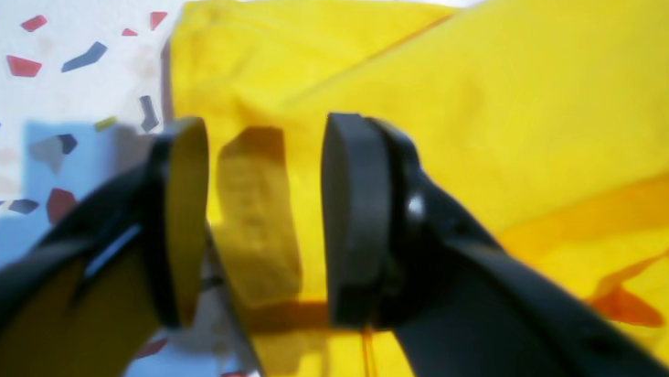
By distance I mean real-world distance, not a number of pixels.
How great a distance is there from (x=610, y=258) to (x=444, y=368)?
0.15 metres

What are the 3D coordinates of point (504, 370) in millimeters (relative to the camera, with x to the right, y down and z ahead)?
(23, 25, 71)

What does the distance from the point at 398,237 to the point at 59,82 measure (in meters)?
0.17

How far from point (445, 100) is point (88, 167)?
5.54 inches

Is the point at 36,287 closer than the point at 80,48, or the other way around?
the point at 36,287

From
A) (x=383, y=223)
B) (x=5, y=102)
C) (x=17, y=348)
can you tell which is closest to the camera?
(x=17, y=348)

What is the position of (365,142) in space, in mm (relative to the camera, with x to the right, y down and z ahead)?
(5, -9, 95)

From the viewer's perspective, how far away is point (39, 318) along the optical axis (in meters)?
0.06

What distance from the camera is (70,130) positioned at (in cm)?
18.9

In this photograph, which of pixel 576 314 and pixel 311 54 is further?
pixel 311 54

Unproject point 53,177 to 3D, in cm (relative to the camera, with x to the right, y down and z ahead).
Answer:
(-11.2, -0.4, 18.6)

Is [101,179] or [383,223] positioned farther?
[101,179]

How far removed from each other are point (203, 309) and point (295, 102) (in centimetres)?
8.8

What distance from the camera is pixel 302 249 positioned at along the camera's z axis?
0.19 metres

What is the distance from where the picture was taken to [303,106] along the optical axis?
7.29 inches

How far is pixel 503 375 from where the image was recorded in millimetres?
71

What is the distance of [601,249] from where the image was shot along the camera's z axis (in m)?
0.20

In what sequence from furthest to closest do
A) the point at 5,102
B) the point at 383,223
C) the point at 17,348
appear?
1. the point at 5,102
2. the point at 383,223
3. the point at 17,348

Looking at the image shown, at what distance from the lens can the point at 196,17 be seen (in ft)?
0.66

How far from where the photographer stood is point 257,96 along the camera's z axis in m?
0.18

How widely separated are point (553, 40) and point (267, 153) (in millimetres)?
122

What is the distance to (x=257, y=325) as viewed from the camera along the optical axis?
19.1 cm

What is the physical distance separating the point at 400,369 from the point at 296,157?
9.4cm
